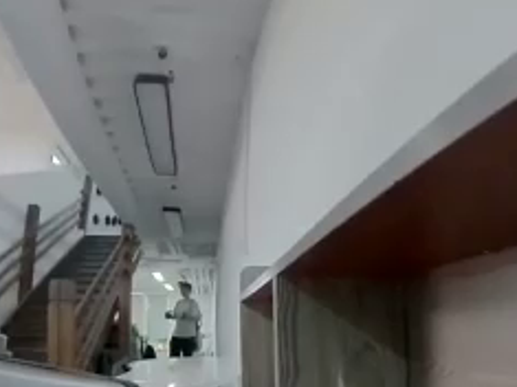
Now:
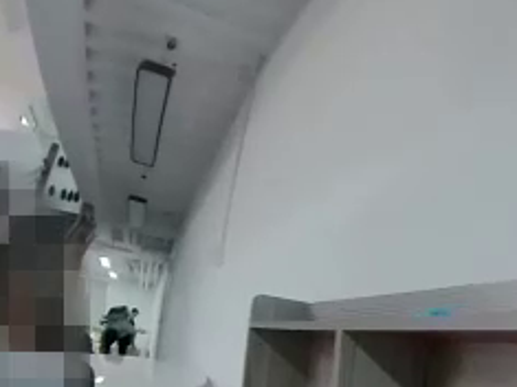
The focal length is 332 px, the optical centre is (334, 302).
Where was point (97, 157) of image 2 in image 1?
[126, 177]
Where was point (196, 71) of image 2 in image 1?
[193, 73]
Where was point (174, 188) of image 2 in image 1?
[206, 192]
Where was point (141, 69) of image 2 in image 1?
[137, 83]
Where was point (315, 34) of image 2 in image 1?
[286, 1]
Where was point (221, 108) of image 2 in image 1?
[227, 104]
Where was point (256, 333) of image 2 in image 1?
[246, 305]
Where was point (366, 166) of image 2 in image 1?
[333, 107]
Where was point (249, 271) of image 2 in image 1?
[266, 252]
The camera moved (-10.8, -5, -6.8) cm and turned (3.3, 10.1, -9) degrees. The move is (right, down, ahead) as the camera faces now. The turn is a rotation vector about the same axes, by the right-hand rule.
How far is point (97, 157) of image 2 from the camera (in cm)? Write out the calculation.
In image 1: (126, 177)
Lens distortion: too large to triangulate
Depth by eye ≈ 303.7 cm
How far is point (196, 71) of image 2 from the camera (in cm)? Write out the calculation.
In image 1: (193, 73)
Lens distortion: too large to triangulate
Depth by eye ≈ 190.7 cm
